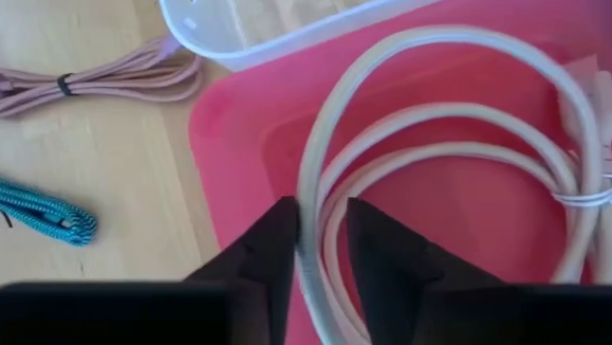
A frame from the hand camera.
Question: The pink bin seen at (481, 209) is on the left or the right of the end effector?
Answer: right

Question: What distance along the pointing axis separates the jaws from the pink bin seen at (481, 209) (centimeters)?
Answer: 5.3 cm

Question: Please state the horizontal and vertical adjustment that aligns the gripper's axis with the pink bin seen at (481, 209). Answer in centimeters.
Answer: 8.3 cm right / 2.9 cm down

